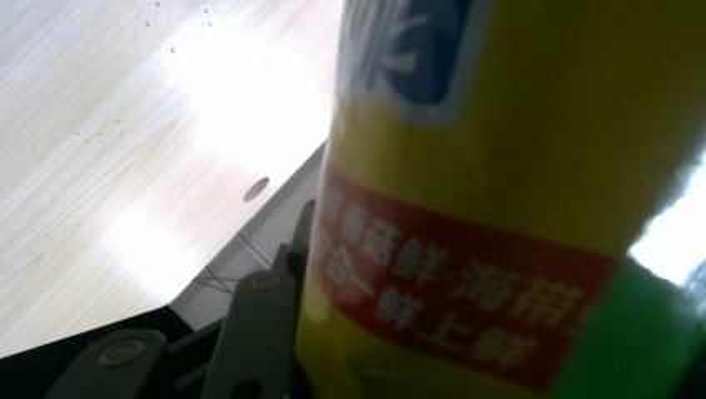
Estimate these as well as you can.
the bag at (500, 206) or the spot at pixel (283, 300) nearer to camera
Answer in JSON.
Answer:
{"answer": "bag at (500, 206)"}
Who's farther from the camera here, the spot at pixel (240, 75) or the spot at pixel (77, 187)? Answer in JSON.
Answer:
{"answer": "spot at pixel (240, 75)"}
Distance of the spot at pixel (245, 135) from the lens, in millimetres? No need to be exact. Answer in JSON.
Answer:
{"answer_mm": 389}
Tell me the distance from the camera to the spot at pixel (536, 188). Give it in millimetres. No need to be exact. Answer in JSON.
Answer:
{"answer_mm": 48}
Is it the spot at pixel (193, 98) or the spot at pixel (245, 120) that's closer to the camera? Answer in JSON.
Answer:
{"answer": "spot at pixel (193, 98)"}
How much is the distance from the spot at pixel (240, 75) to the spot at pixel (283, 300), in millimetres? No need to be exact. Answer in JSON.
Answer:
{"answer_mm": 272}
